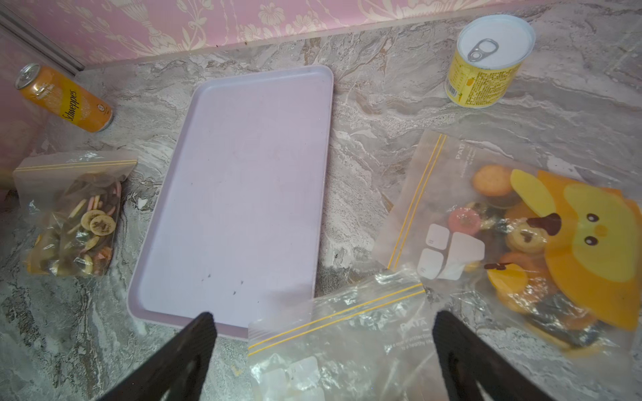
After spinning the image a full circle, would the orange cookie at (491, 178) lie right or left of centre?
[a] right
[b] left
a
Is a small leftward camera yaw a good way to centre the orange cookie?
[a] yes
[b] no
b
